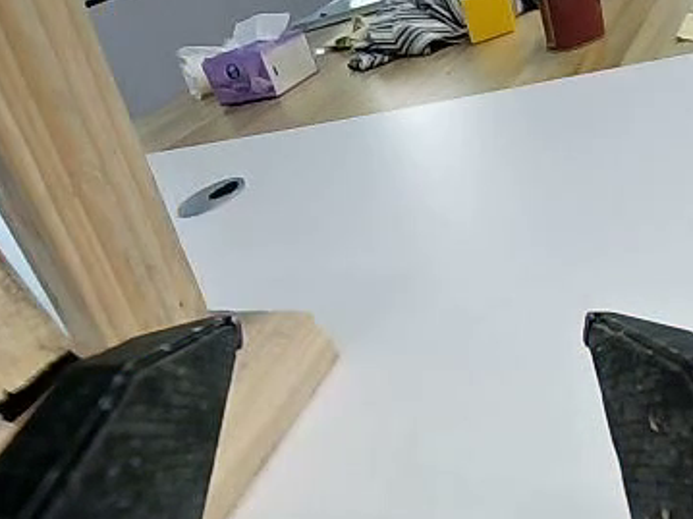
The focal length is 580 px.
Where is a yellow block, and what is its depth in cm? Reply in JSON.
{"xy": [489, 4], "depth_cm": 64.1}
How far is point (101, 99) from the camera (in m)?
0.171
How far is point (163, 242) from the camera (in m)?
0.190
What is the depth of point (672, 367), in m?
0.072
